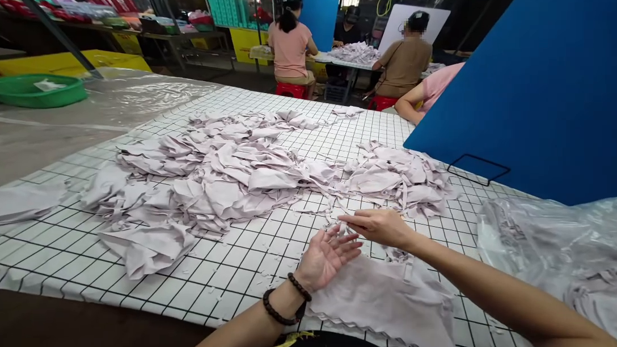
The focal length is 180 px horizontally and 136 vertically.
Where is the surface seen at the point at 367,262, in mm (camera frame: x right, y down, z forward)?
(124, 252, 358)

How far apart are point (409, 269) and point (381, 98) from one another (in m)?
2.265

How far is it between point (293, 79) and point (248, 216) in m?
2.047

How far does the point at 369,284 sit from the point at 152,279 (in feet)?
1.378

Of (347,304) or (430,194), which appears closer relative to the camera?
(347,304)

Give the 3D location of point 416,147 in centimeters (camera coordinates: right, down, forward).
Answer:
(43.2, -13.9, 69.5)

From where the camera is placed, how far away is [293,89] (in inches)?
79.81

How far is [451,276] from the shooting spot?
248mm

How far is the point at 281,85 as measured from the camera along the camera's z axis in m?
2.027

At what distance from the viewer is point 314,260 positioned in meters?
0.301

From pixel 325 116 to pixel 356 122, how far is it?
0.163 meters

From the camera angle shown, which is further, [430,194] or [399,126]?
[399,126]

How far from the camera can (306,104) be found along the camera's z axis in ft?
3.396

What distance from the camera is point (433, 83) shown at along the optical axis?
0.910 meters

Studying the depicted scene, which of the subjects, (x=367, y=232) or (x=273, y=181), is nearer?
(x=367, y=232)

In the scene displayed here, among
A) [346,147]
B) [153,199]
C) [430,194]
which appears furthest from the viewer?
[346,147]

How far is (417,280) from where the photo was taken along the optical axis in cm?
33.4

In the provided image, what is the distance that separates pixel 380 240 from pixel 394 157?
0.426m

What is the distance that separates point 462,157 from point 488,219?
12.13 inches

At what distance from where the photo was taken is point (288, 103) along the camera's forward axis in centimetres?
102.2

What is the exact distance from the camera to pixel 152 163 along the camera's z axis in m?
0.530

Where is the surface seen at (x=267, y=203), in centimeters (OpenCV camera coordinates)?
(-10.7, 10.8, 47.3)

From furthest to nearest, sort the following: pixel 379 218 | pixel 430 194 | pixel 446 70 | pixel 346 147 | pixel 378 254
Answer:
pixel 446 70
pixel 346 147
pixel 430 194
pixel 378 254
pixel 379 218
